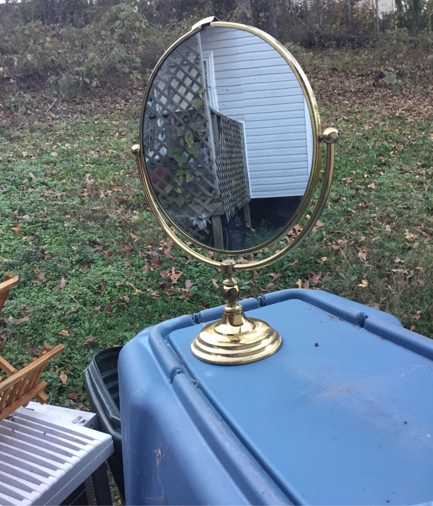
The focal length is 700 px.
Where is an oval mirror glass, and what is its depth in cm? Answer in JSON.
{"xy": [229, 139], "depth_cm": 77.9}
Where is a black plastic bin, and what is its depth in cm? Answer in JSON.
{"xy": [107, 404], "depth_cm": 100.6}
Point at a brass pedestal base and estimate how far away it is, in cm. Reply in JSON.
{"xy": [235, 332], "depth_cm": 80.4}
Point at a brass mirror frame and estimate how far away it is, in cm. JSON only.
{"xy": [233, 320], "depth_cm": 81.4}
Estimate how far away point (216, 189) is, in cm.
80.8
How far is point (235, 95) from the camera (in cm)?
75.5
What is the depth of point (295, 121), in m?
0.739
